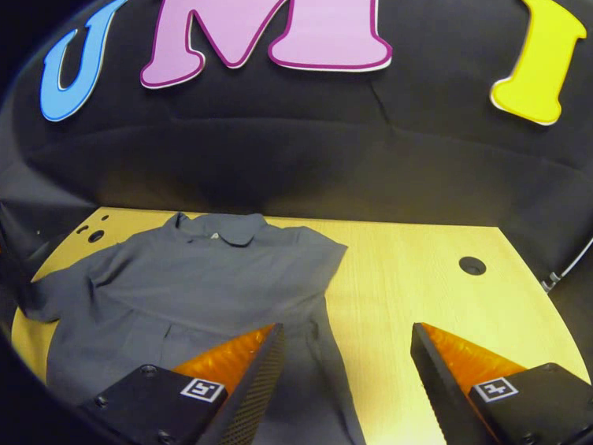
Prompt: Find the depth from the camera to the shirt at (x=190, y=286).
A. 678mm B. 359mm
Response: B

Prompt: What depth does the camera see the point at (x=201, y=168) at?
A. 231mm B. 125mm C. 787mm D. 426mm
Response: D

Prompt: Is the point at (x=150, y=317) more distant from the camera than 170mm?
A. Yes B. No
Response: A

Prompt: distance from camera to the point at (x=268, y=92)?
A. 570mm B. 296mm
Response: B

